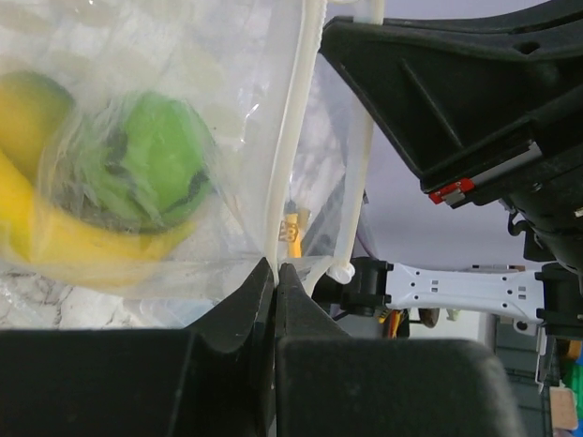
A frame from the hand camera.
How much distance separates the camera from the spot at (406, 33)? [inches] The depth is 5.8 in.
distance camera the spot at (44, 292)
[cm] Looks like 28.7 cm.
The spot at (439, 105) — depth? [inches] That's 6.4 in.
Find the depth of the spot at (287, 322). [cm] Maybe 8.3 cm.
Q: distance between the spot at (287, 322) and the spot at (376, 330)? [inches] Roughly 35.0 in.
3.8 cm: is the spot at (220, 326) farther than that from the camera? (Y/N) Y.
